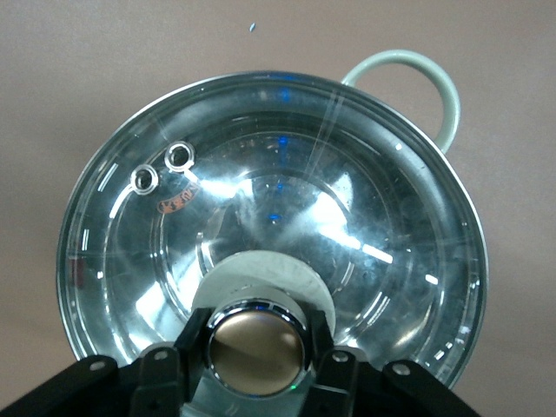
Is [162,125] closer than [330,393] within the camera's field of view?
No

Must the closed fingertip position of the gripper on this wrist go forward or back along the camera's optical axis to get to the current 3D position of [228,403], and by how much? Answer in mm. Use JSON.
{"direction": "forward", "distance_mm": 27}

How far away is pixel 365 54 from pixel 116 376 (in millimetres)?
294

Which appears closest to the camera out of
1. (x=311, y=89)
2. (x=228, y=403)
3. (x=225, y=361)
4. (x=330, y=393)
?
(x=330, y=393)

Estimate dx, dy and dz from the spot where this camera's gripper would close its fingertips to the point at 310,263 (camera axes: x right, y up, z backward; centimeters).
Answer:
(2.8, 3.1, -3.8)

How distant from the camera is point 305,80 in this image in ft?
0.538

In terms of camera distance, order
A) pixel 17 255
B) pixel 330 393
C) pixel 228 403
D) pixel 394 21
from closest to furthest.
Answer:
pixel 330 393 → pixel 228 403 → pixel 394 21 → pixel 17 255

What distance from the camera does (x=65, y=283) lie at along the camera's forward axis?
0.184 m

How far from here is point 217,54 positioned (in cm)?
29.3

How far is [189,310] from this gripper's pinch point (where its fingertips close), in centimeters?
6.3

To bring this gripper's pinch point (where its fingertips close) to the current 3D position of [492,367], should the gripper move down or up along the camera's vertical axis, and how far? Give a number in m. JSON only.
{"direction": "down", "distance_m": 0.099}

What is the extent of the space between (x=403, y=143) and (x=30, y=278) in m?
0.371

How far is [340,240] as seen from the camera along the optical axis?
19.9 cm

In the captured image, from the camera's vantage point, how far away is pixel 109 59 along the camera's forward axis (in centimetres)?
29.6

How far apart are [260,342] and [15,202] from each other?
1.059 ft

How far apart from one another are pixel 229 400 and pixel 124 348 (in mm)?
70

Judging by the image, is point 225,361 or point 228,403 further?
point 228,403

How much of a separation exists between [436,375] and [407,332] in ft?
0.083

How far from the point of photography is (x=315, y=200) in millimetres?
197

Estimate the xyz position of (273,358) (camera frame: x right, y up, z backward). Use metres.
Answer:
(-0.003, -0.055, -0.126)

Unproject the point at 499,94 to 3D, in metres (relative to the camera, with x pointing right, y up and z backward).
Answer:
(0.194, 0.105, -0.296)

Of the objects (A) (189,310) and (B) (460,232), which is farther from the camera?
(A) (189,310)

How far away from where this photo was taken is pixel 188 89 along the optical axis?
16.5 centimetres

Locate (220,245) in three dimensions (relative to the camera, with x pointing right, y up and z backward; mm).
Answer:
(-37, -20, -205)

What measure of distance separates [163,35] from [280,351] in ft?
0.931

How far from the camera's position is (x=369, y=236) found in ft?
0.649

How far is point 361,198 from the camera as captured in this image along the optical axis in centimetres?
19.5
